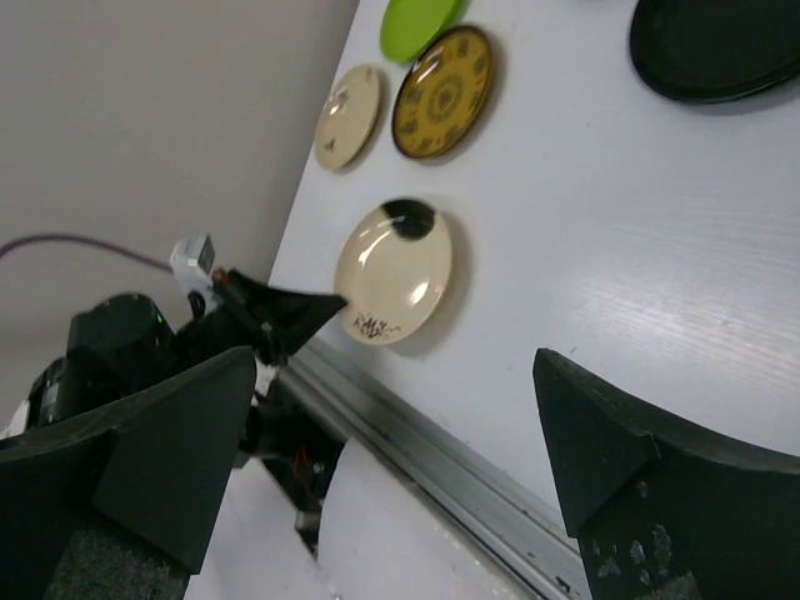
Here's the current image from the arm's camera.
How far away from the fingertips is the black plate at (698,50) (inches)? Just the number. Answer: 12.7
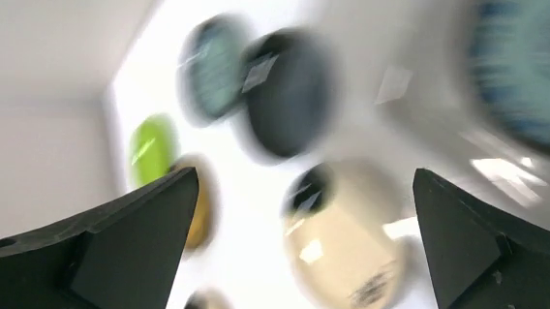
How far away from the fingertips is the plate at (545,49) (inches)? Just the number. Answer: 7.8
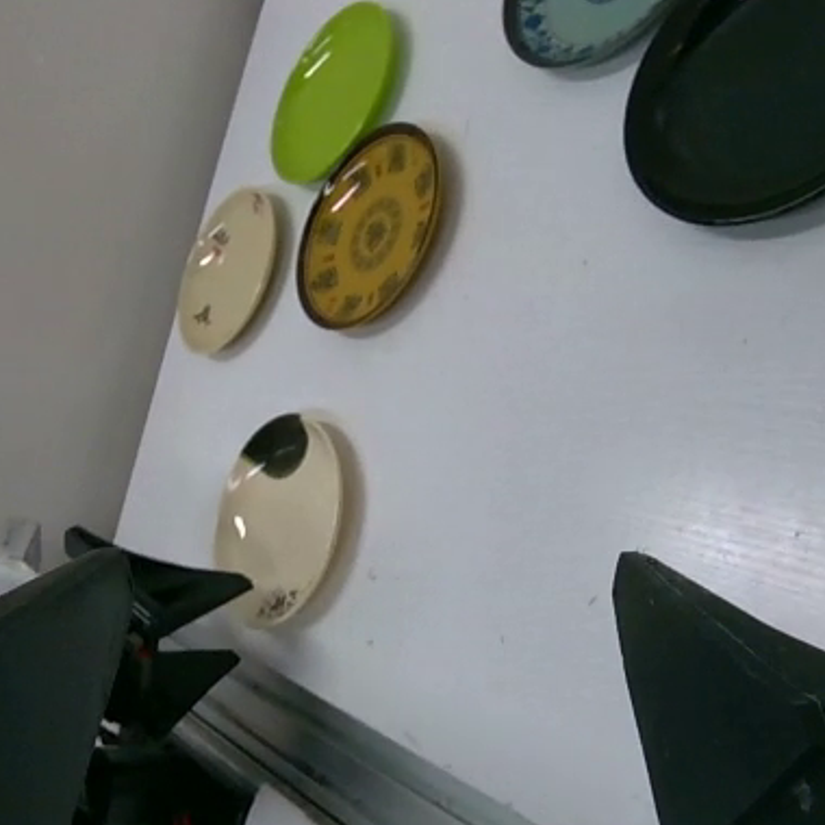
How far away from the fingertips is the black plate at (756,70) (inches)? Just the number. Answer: 14.2
